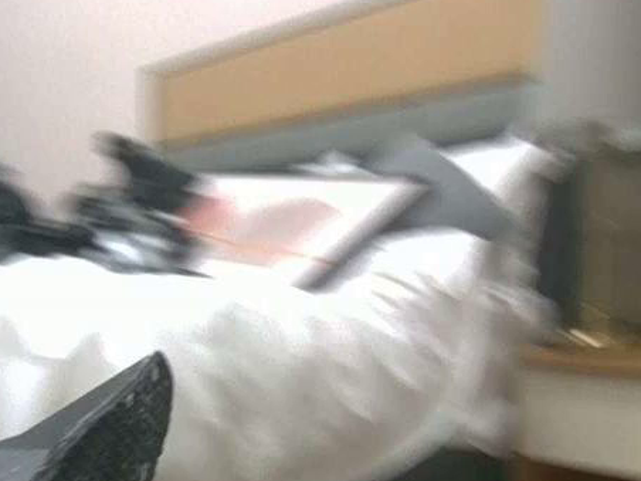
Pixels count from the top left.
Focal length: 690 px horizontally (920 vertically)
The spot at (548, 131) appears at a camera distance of 125 cm.
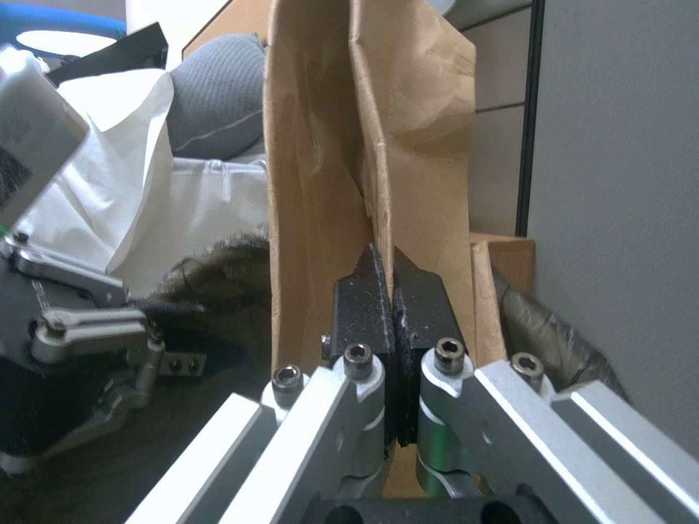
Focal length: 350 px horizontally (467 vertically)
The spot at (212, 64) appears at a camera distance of 60 cm.
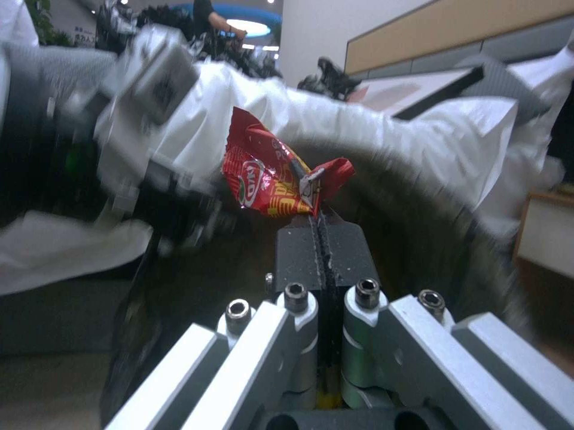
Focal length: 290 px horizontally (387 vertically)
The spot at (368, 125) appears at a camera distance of 64 cm.
